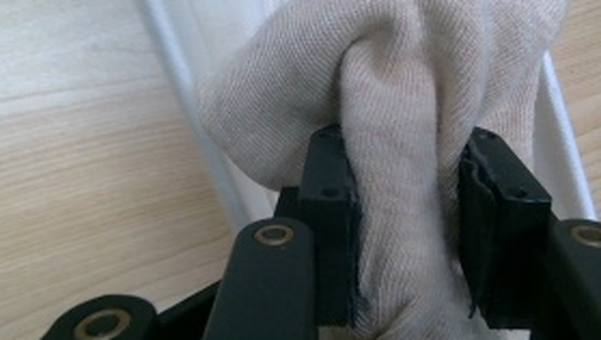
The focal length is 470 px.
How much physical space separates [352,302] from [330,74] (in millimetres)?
45

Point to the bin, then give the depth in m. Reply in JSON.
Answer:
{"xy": [220, 18], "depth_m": 0.214}

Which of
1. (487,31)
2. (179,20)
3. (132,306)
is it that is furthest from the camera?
(179,20)

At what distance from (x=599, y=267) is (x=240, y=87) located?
76 millimetres

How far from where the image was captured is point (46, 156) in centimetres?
21.5

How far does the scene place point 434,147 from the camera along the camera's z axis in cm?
9.3

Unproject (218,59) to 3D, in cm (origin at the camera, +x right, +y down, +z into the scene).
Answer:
(-3.6, -5.0, 21.5)

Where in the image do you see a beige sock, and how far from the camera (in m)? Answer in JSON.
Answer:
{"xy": [395, 50], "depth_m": 0.091}

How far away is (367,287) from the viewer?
8.8 centimetres

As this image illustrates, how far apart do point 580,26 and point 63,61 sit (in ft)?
0.869

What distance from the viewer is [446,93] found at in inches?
3.61

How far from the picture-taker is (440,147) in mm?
95

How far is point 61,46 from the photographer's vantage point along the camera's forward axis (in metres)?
0.212

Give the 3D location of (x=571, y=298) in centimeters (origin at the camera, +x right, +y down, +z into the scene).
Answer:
(3.8, 1.8, 6.2)

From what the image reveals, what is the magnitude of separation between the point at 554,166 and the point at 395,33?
0.091 metres

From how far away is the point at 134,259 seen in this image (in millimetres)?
224

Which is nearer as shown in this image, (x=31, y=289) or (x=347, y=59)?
(x=347, y=59)

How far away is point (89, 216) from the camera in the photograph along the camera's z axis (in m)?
0.220

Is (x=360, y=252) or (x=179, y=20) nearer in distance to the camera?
(x=360, y=252)
